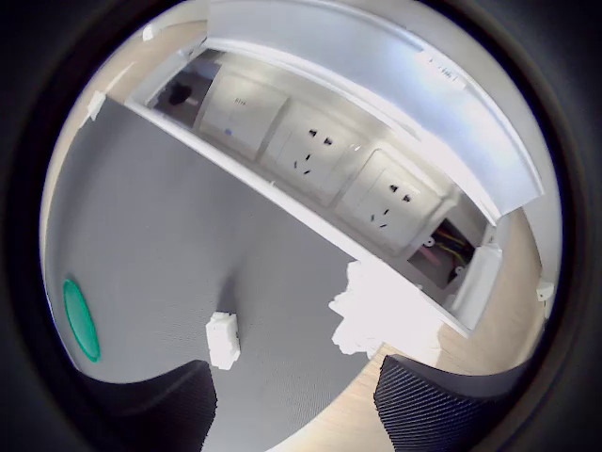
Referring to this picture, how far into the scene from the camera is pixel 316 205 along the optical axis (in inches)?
10.57

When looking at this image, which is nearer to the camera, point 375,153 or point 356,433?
point 356,433

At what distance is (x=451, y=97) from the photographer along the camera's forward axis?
0.104 metres

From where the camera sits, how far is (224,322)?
10.7 cm

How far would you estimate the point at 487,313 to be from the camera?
0.450 feet

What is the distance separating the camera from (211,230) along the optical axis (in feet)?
0.429

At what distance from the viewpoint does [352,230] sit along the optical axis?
0.270 metres

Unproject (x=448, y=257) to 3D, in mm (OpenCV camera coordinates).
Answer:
(173, 29, 271)

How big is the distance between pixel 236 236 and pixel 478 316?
0.565 feet

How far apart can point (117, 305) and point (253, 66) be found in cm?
25.2

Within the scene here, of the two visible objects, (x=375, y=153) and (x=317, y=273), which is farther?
(x=375, y=153)

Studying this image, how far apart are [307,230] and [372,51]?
0.117m

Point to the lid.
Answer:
(81, 319)

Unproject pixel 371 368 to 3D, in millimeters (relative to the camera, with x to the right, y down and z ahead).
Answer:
(39, 78, 129)

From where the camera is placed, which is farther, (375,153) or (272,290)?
(375,153)

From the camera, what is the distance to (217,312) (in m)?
0.127

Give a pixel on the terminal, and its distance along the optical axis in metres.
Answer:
[223,340], 0.104 metres

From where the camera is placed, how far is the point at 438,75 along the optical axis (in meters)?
0.096

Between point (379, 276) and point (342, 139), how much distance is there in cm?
14.3
